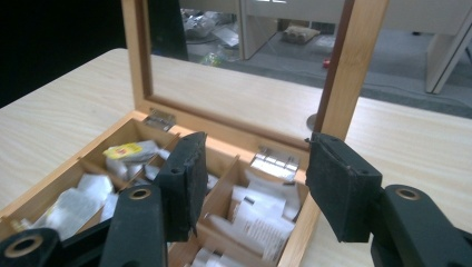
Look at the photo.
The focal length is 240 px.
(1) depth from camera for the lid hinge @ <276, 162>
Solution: 20.9 cm
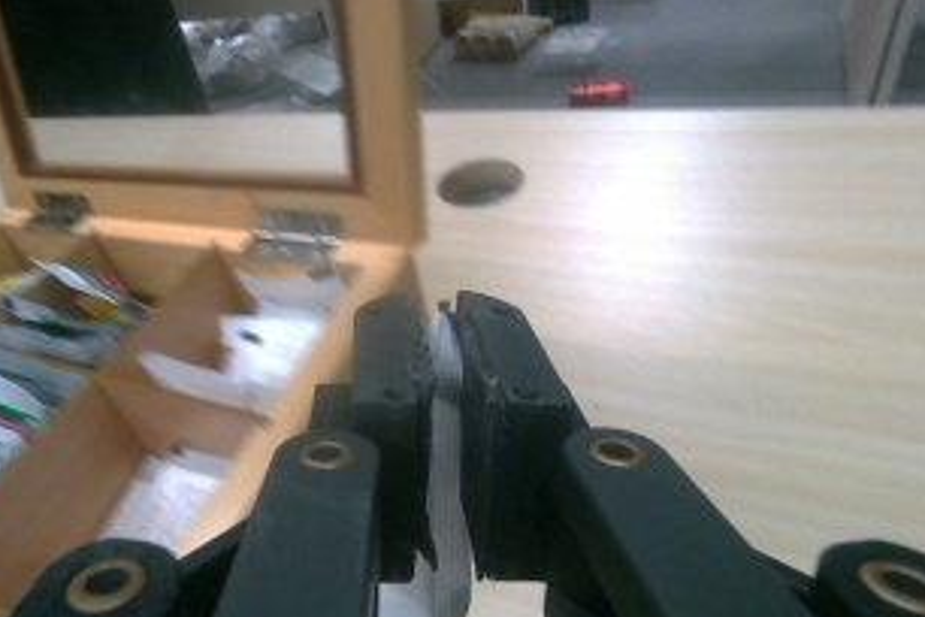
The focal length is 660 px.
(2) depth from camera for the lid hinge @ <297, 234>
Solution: 24.7 cm
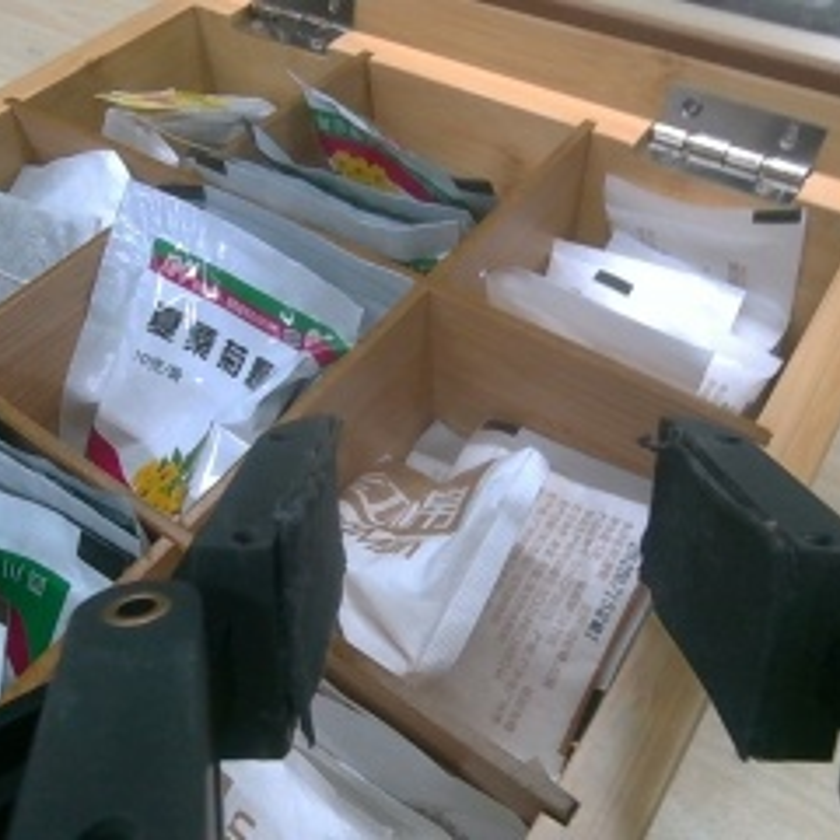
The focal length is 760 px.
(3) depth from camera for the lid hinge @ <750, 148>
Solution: 17.9 cm
